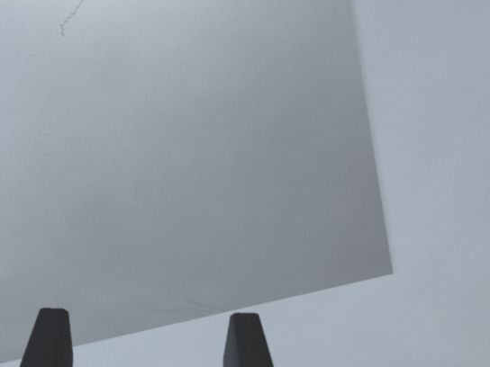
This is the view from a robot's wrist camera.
how far to point <420, 252> from the fingertips
Give it in inches. Round it. Answer: Around 7 inches to point <420, 252>.
Relative to where the hand is now, is point <418, 318> left or right? Answer: Right.
What forward advance puts the fingertips level with point <418, 318>, in inches? Round it. Answer: 4 inches in the pointing direction.
